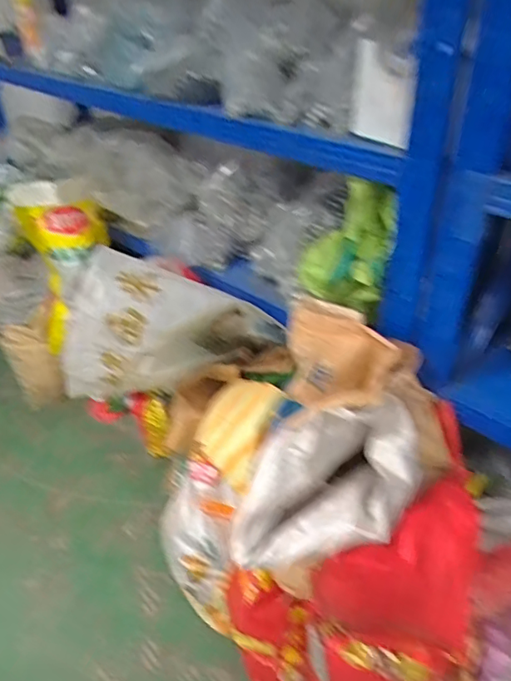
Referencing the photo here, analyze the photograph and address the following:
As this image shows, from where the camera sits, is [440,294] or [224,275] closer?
[440,294]

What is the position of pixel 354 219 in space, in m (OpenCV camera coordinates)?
(0.216, -0.263, 1.166)

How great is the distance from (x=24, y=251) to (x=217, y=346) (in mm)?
1232

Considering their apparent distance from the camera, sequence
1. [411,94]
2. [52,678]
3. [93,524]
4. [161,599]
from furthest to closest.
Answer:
[93,524]
[161,599]
[52,678]
[411,94]

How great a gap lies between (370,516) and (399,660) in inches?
10.90

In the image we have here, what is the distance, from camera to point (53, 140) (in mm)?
2510

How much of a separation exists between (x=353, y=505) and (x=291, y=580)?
0.374 meters

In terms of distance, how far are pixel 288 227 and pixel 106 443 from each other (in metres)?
0.984

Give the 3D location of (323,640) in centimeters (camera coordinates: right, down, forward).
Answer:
(12.3, 54.4, 97.2)

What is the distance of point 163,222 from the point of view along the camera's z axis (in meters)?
1.801

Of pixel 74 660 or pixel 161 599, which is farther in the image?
pixel 161 599

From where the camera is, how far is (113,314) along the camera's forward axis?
1261 millimetres

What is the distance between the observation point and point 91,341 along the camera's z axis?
4.235 ft

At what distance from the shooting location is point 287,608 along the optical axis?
110.3cm

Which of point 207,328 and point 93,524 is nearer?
point 207,328

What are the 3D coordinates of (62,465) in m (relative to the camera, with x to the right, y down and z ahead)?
(-0.646, 0.420, 1.797)

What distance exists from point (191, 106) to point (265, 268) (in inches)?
19.39

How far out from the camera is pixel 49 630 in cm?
131.1

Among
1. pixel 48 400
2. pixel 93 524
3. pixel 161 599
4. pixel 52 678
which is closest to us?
pixel 52 678

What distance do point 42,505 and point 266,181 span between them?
1229mm

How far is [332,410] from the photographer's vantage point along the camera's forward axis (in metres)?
0.807

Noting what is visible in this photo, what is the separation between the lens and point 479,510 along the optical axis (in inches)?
42.35

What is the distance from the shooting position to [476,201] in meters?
0.871
